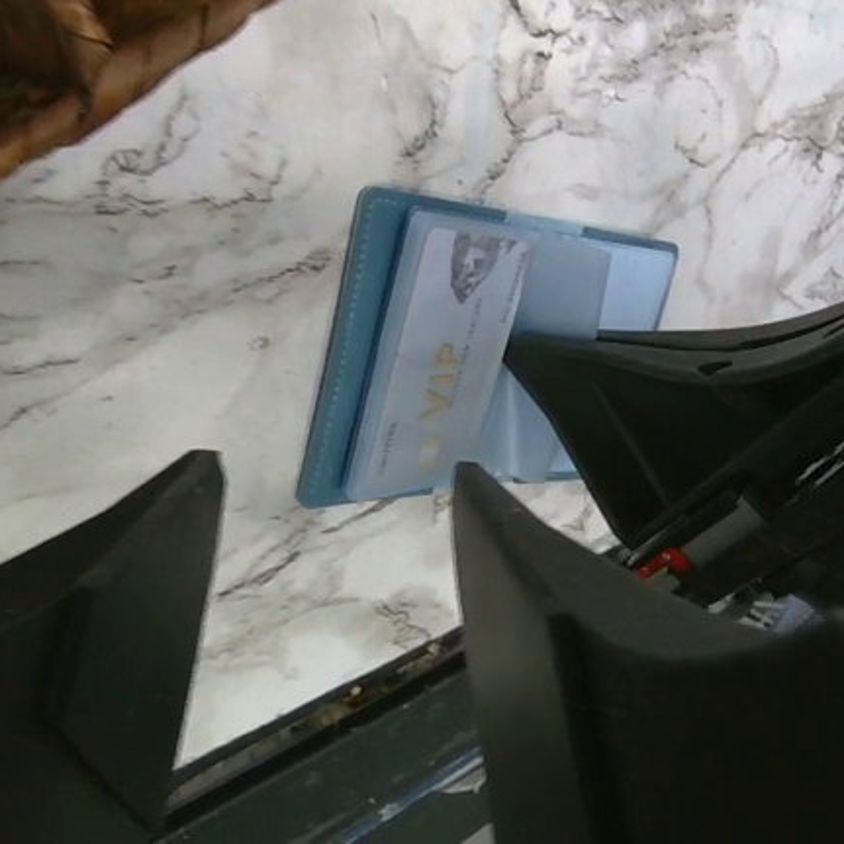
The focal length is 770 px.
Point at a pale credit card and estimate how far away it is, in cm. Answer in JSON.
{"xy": [463, 267], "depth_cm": 24.4}
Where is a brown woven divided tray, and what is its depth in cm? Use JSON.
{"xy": [75, 2], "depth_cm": 9.1}
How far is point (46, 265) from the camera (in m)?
0.177
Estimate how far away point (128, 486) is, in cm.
21.1
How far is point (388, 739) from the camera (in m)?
0.334
